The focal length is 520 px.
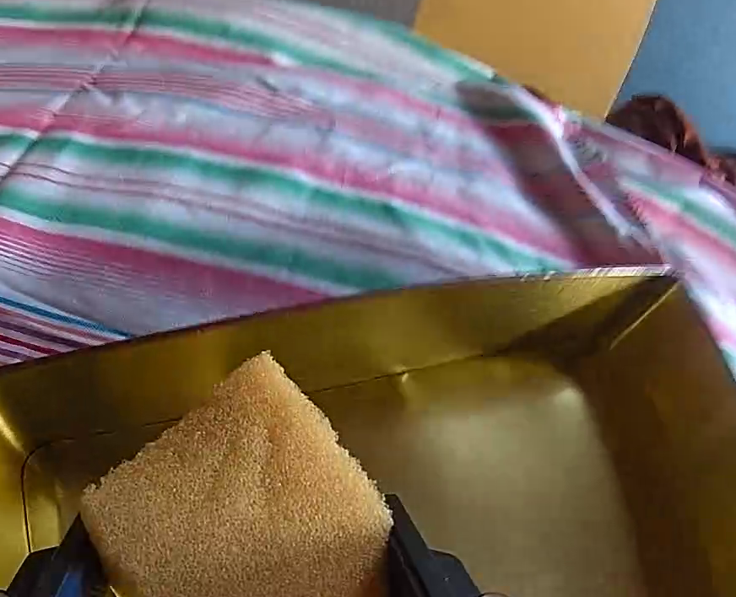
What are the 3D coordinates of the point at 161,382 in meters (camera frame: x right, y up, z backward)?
(-0.057, -0.023, -0.136)

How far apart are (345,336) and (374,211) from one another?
0.104 meters

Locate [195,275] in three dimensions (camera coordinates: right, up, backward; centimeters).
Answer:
(-6.8, 1.0, -19.8)

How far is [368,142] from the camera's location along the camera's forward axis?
0.929 ft

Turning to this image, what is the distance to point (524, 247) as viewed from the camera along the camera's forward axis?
270mm

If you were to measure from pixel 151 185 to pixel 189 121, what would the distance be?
56mm

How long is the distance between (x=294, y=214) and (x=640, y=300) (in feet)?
0.545

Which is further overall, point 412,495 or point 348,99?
point 348,99

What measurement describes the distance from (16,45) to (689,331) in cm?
42.5

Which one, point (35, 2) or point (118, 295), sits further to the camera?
point (35, 2)

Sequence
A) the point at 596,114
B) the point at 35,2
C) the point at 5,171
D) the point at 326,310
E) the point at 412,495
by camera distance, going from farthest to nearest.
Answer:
the point at 596,114 > the point at 35,2 > the point at 5,171 > the point at 412,495 > the point at 326,310

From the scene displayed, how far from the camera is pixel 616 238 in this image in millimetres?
282

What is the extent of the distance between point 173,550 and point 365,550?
38mm

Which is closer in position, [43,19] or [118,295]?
[118,295]

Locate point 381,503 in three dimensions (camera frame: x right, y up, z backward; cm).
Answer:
(0.4, -4.2, -10.2)

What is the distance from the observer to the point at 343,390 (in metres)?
0.185

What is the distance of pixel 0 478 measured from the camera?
4.02 inches

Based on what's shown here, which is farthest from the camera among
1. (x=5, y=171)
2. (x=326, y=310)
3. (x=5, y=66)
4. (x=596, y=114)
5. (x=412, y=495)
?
(x=596, y=114)

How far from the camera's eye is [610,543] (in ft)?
0.603

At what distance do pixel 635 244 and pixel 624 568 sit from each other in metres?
0.177

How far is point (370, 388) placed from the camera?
189mm

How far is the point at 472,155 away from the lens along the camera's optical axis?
30.9cm

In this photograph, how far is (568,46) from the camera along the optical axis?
0.775m
